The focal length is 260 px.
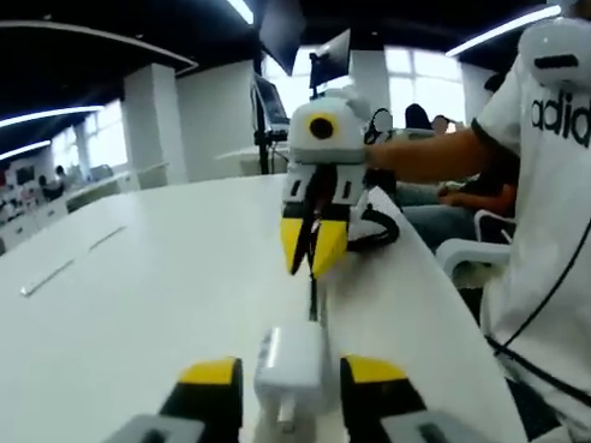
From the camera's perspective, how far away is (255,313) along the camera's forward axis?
20.0 cm

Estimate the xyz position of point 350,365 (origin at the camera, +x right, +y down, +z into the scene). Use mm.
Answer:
(24, 62, 95)

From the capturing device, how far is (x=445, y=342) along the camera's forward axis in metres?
0.143

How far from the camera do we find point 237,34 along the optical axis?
3.340 metres

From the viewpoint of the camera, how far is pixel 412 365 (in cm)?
13.2

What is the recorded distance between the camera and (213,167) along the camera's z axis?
17.377ft

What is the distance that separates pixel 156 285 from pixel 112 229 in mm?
353

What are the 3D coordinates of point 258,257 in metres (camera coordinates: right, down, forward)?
(-0.044, 0.043, 0.299)

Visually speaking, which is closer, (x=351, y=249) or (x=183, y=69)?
(x=351, y=249)

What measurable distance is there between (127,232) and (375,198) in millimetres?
523

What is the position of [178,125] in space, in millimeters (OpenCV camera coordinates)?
(-2179, -1854, 4173)

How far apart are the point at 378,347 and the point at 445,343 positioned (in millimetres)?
51

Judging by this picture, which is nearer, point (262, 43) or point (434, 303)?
point (434, 303)

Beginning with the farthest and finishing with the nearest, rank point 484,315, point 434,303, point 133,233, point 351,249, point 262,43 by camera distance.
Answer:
1. point 262,43
2. point 133,233
3. point 484,315
4. point 351,249
5. point 434,303

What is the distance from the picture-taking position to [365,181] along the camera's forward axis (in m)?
0.246

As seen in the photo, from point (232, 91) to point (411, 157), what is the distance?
5.304m

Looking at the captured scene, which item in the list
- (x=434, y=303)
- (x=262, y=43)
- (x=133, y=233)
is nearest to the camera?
(x=434, y=303)

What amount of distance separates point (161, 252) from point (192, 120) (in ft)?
18.381

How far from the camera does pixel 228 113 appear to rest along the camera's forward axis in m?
4.867

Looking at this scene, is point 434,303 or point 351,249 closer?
point 434,303

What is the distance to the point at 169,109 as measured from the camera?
388.7cm

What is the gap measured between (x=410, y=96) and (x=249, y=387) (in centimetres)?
526.4

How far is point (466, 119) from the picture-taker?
399.4 centimetres
